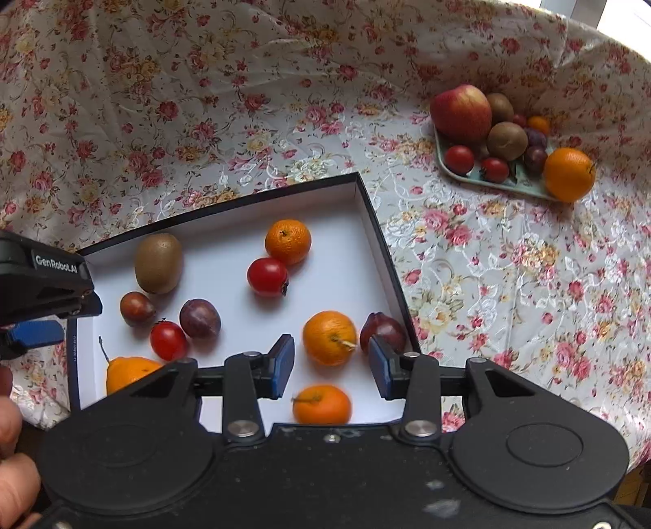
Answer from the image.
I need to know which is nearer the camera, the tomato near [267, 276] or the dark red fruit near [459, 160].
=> That would be the tomato.
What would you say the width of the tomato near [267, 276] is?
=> Roughly 3.4 centimeters.
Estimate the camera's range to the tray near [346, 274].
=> Estimated at 26.4 centimeters.
